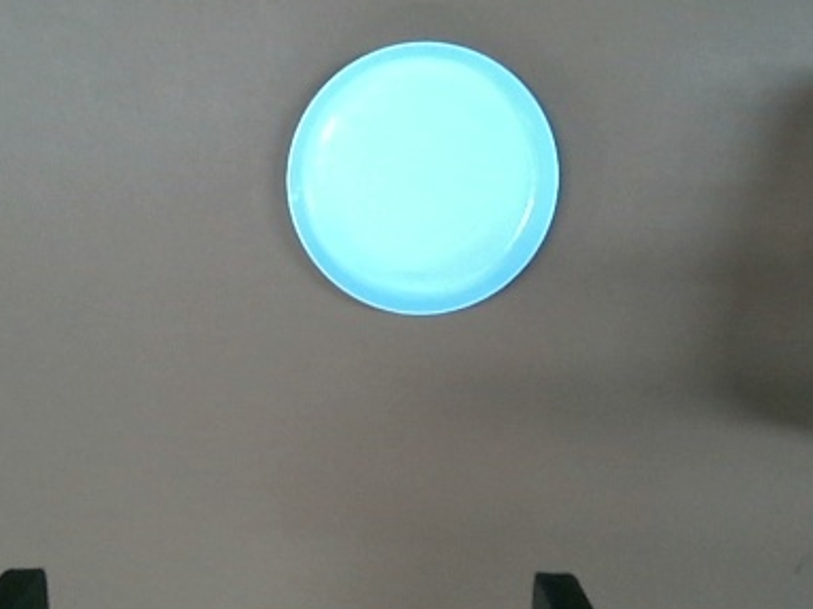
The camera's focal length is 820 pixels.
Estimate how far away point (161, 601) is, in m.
0.651
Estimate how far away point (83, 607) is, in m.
0.655
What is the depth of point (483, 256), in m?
0.580
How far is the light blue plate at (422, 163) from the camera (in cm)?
56.0
